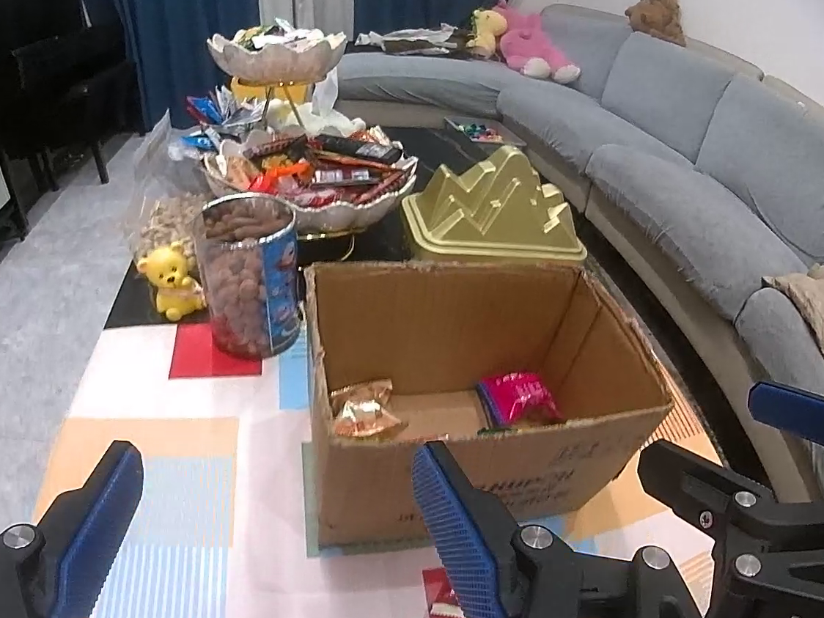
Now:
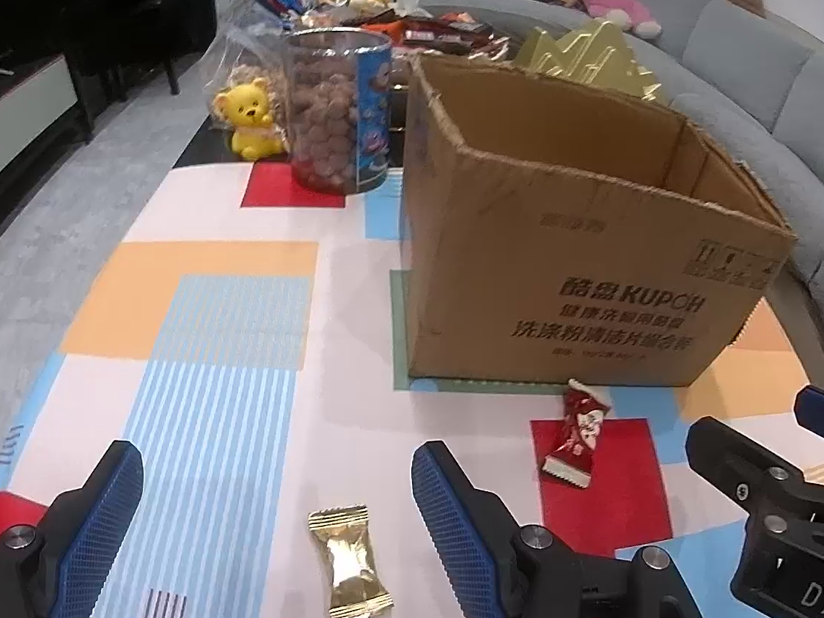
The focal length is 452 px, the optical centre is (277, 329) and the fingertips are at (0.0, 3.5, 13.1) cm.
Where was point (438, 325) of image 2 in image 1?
[333, 522]
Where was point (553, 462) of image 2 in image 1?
[441, 606]
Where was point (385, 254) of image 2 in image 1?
[297, 425]
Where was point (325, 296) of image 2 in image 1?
[248, 474]
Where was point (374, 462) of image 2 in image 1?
out of view
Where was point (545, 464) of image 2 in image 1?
[433, 608]
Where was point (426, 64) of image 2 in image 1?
[320, 279]
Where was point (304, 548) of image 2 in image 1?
out of view
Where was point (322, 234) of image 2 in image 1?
[241, 407]
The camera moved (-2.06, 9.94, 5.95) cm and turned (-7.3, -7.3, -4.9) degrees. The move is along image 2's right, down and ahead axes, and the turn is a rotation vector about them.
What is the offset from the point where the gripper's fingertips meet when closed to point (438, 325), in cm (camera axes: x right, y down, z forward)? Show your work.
Same point in image 1: (333, 522)
Lens distortion: too large to triangulate
Depth by eye ≈ 23.0 cm
Right of the camera ≈ 8.6 cm
Down from the camera ≈ -0.3 cm
Offset = (right, down, depth) - fingertips = (8.6, -0.3, 23.0) - (0.0, 3.5, 13.1) = (8.6, -3.8, 9.9) cm
If I closed now, would that point be between the fingertips? no
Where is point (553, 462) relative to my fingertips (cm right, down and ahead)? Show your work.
Same point in image 1: (441, 606)
Lens distortion: too large to triangulate
Depth by eye ≈ 21.0 cm
Right of the camera ≈ 15.4 cm
Down from the camera ≈ 7.4 cm
Offset = (right, down, depth) - fingertips = (15.4, 7.4, 21.0) - (0.0, 3.5, 13.1) = (15.4, 3.9, 7.9) cm
If I closed now, would that point be between the fingertips? no
